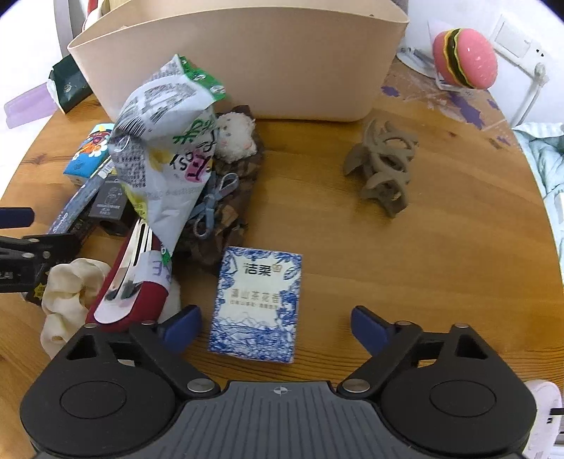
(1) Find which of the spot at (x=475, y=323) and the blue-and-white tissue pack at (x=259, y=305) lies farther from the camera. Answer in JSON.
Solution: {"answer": "spot at (x=475, y=323)"}
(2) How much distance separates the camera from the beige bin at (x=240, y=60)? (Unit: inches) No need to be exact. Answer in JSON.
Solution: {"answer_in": 6}
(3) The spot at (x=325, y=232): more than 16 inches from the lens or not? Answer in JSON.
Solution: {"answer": false}
